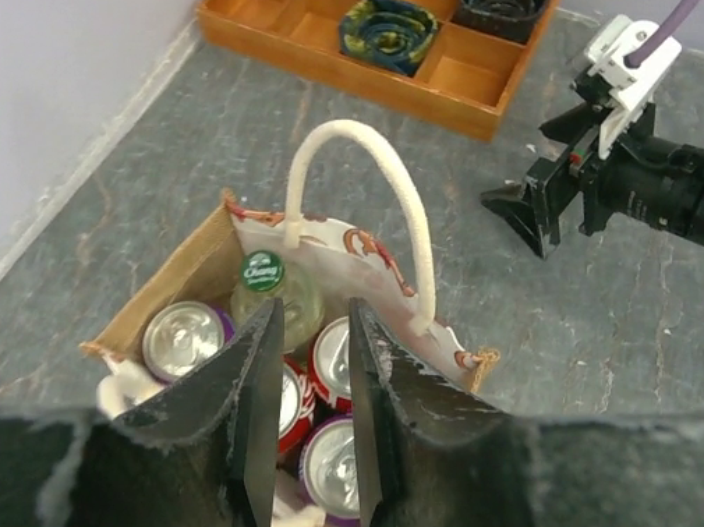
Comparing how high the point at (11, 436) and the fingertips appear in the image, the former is lower.
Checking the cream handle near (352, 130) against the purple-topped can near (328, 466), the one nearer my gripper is the cream handle.
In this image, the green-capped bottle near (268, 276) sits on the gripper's left.
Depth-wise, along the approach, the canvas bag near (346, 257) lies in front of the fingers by 14 cm.
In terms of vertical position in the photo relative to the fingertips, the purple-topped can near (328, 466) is further down.
